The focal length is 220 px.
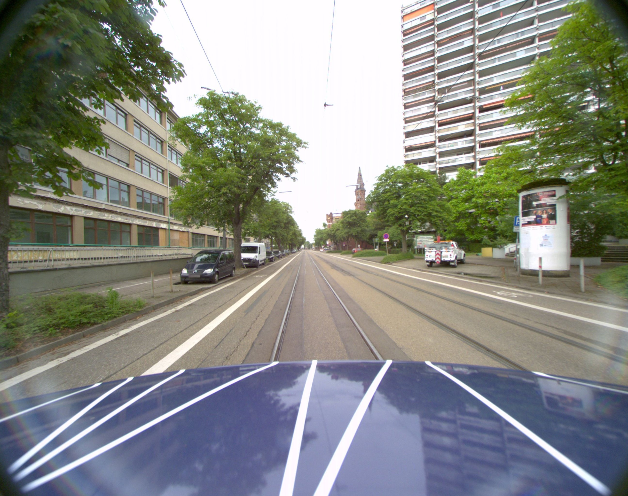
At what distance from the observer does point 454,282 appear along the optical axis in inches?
413

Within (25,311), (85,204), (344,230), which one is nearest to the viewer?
(25,311)

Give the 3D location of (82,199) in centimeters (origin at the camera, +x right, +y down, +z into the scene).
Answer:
(-1927, -419, 1826)

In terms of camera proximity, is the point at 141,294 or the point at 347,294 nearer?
the point at 347,294

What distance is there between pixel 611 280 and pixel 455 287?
473 centimetres

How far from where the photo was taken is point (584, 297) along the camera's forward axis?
6850mm

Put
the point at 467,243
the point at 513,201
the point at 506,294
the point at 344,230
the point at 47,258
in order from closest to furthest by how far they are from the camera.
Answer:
the point at 506,294 → the point at 47,258 → the point at 513,201 → the point at 467,243 → the point at 344,230

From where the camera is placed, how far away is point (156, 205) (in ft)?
97.2

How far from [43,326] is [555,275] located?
53.2 ft

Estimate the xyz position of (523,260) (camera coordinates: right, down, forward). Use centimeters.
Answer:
(962, 46, 1016)

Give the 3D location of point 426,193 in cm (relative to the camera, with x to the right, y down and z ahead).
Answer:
(1110, -572, 2208)

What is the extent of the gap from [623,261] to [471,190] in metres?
18.8

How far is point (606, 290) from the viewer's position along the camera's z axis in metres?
7.17

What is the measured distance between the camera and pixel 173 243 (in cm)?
3122

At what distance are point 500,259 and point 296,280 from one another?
19.8 meters

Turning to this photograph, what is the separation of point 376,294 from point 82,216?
2428 centimetres

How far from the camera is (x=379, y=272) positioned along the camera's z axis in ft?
50.0

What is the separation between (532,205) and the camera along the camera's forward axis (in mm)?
9713

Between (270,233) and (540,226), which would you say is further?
(270,233)

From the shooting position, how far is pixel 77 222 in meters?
17.9

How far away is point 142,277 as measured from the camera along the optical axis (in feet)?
41.4

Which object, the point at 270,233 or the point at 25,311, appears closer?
the point at 25,311

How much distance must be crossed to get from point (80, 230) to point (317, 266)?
19.9 meters
